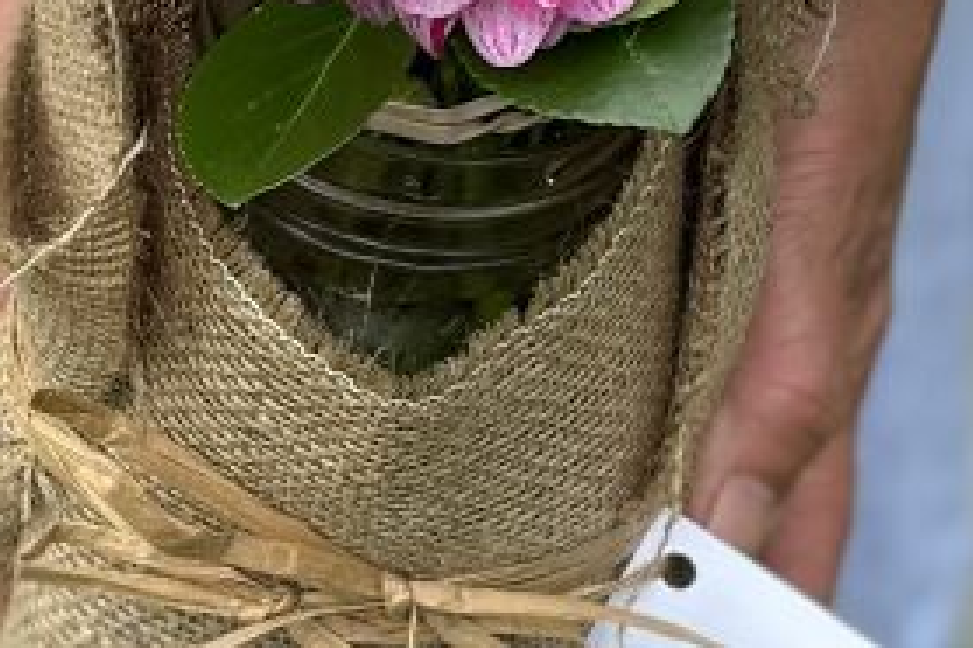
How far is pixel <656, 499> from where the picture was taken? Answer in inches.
31

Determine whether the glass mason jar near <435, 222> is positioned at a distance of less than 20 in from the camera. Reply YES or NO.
NO.

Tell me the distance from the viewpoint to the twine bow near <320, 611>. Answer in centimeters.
77

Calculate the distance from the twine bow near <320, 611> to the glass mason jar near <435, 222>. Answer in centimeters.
7

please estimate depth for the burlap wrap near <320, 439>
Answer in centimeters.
75

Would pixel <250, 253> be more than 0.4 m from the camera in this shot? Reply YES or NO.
YES.

